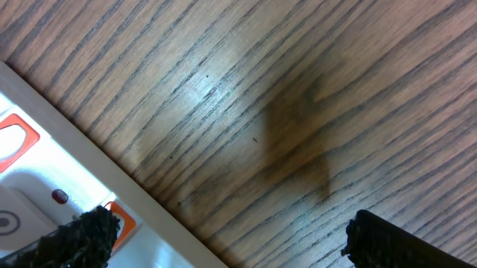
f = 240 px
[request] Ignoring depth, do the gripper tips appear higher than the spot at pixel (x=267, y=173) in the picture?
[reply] no
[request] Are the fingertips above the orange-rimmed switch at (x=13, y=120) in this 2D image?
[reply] no
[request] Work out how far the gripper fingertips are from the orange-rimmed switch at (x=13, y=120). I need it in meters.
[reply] 0.10 m
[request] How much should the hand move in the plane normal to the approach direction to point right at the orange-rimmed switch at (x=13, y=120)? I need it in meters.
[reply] left by 0.09 m and up by 0.04 m
